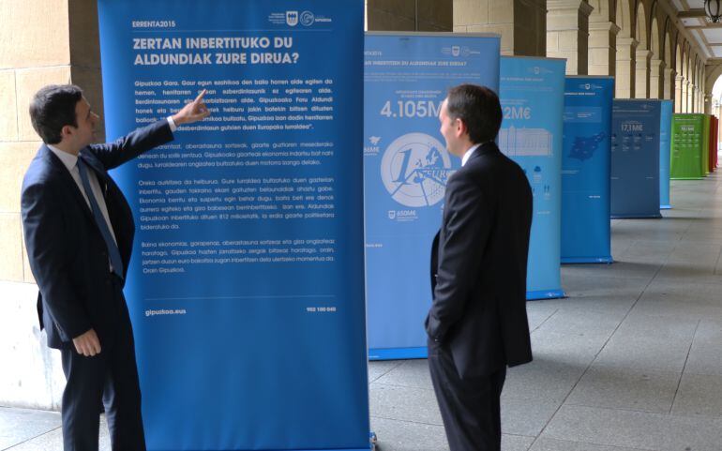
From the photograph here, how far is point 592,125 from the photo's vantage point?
9.45 meters

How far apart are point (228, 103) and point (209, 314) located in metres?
0.98

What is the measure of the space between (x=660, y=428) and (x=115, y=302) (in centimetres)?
289

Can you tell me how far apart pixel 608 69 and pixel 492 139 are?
15758 millimetres

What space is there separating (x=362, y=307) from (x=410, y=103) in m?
2.14

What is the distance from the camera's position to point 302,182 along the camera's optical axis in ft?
11.9

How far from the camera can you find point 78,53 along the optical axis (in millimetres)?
4414

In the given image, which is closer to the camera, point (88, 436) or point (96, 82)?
point (88, 436)

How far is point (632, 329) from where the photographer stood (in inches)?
257

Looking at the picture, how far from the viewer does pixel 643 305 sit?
7.45 metres

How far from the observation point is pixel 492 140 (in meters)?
2.74

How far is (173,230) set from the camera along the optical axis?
11.9 feet

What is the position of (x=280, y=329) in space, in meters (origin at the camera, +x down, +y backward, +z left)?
(0.49, -3.70, 0.37)

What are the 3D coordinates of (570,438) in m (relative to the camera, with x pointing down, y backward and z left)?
(1.10, -4.11, -1.09)

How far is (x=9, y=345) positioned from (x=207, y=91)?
2.19 m

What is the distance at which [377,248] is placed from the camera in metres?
5.58

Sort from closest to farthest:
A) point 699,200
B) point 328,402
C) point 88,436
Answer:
1. point 88,436
2. point 328,402
3. point 699,200

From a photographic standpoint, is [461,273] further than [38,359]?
No

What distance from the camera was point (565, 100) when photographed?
949 centimetres

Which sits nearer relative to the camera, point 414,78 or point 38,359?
point 38,359

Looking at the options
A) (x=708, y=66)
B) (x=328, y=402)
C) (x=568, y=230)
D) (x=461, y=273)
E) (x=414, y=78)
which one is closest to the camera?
(x=461, y=273)

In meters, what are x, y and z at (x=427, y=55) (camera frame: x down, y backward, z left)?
(-1.16, -5.41, -0.45)

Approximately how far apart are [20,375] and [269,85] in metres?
2.45
